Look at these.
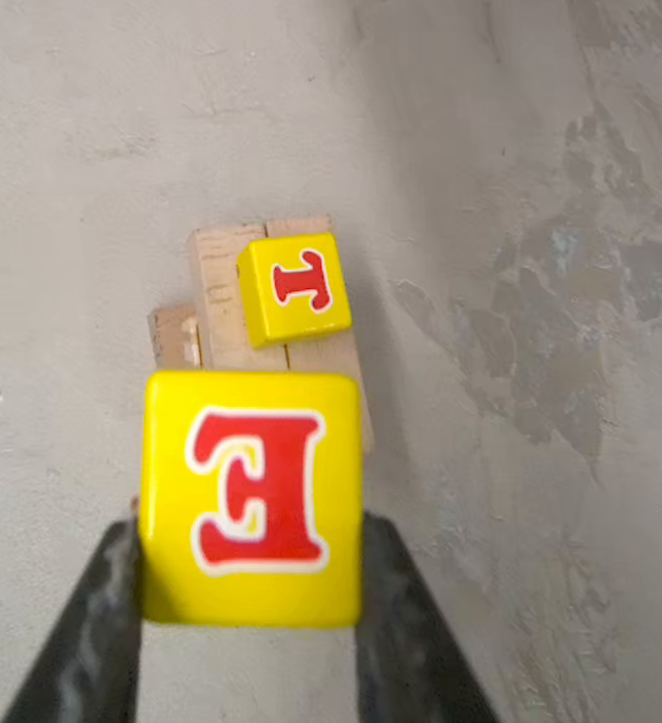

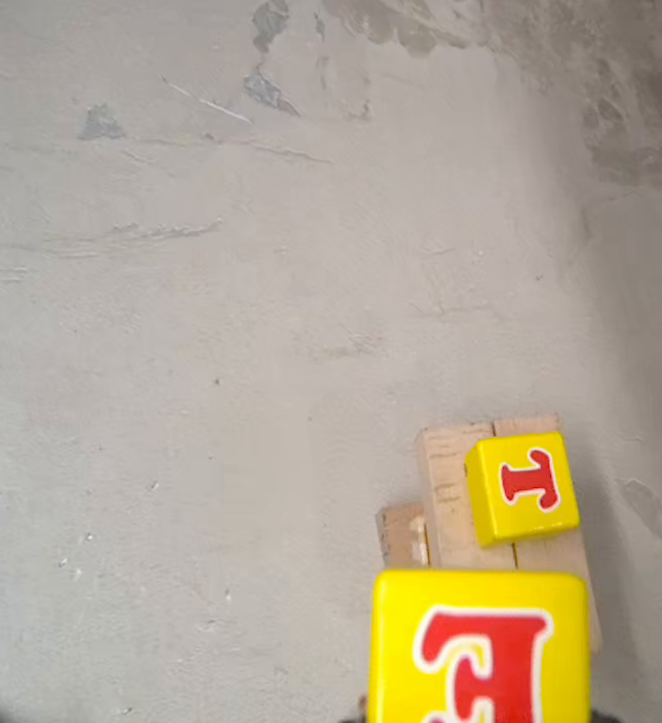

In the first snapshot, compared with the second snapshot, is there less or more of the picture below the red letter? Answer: more
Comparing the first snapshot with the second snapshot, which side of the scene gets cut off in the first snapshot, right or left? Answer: left
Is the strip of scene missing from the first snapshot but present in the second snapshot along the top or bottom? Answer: top
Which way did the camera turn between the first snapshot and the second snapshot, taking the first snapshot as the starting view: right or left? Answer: left
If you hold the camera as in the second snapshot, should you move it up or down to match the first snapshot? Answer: down
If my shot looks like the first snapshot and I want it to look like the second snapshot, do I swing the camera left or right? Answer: left
